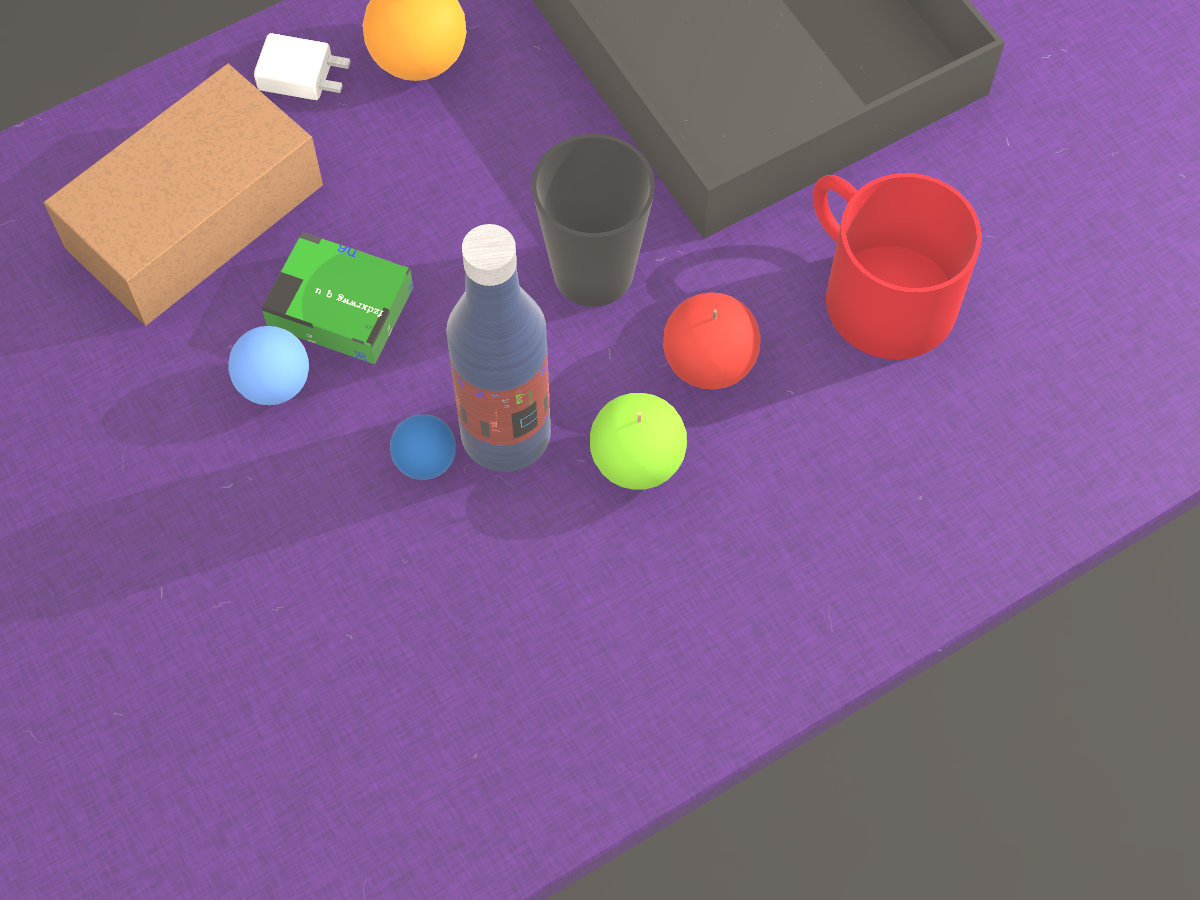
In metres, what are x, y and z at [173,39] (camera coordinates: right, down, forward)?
(-0.541, -0.521, 2.426)

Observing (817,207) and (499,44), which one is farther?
(499,44)

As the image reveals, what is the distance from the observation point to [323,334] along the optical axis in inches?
50.54

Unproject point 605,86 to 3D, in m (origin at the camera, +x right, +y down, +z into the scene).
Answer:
(0.004, -0.261, 1.374)

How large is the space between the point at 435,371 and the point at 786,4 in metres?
0.398

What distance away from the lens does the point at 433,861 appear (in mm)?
1148

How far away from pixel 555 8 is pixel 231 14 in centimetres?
116.4

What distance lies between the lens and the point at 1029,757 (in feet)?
6.624

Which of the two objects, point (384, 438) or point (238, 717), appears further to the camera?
point (384, 438)

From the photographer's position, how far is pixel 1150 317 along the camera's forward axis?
131.4cm

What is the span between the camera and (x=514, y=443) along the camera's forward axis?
1.224 metres

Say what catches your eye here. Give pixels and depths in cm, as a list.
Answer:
- box (338,297): 128.6 cm
- ball (422,447): 122.3 cm

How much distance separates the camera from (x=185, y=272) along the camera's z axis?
130.0 centimetres

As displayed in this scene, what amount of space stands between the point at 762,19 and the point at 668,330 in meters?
0.300

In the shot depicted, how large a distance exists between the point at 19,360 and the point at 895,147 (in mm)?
631

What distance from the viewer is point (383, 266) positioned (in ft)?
4.255

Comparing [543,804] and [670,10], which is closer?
[543,804]

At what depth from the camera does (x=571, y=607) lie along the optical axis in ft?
4.000
